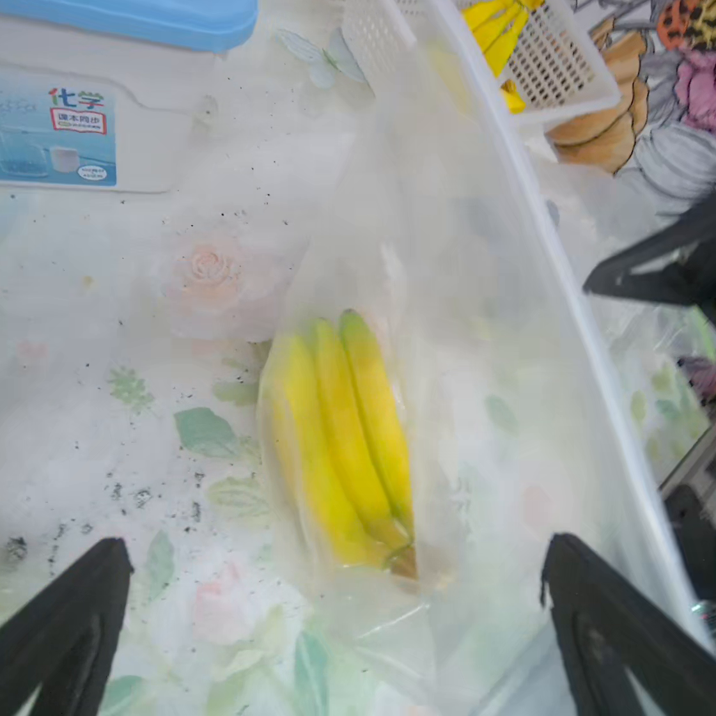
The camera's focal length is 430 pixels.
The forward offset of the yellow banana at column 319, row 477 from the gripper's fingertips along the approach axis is 16.5 cm.
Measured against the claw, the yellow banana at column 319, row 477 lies left.
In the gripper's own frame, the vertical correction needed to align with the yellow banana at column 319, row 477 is 14.6 cm down.
